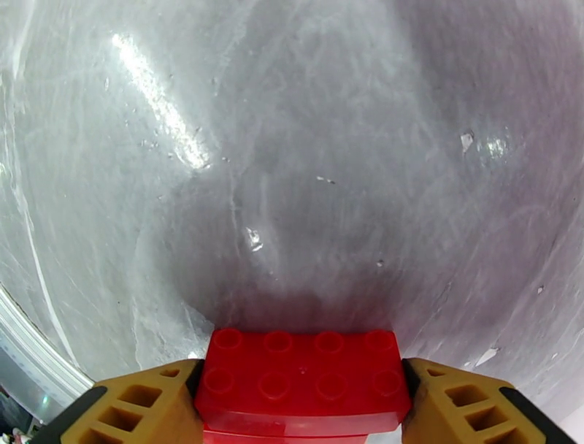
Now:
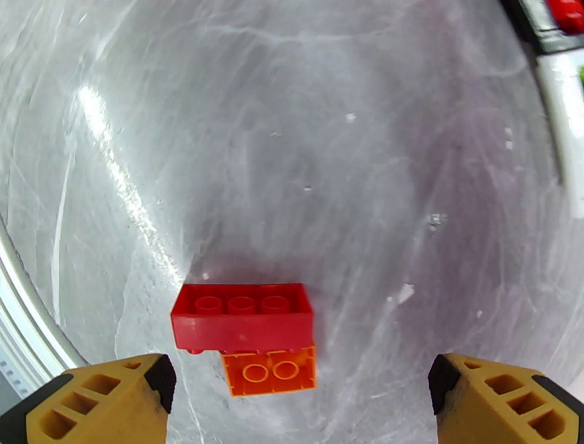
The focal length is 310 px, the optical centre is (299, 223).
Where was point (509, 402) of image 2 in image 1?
on the gripper
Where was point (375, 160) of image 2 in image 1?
[493, 213]
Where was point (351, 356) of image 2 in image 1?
hidden
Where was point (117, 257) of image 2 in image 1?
[117, 328]
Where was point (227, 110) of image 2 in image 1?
[222, 137]
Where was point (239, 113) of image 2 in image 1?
[246, 141]
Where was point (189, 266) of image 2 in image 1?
[207, 347]
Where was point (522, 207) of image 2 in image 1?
out of view
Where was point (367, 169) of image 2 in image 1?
[479, 227]
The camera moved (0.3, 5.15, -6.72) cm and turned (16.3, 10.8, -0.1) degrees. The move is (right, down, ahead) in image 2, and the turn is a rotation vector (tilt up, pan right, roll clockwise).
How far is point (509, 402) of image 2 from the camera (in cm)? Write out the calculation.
In image 1: it moves with the camera, so can't triangulate
Depth ≈ 5.3 cm
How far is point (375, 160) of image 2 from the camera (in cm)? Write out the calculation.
In image 1: (493, 213)
Lens distortion: too large to triangulate
Depth ≈ 15.0 cm
